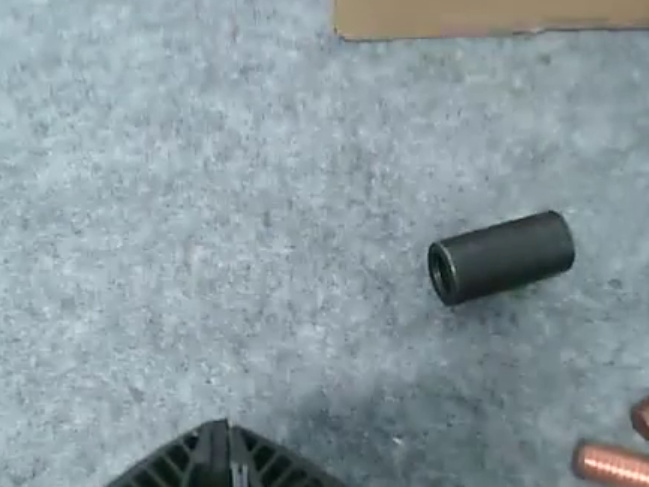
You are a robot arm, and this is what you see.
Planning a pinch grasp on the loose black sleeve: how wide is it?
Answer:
1.8 centimetres
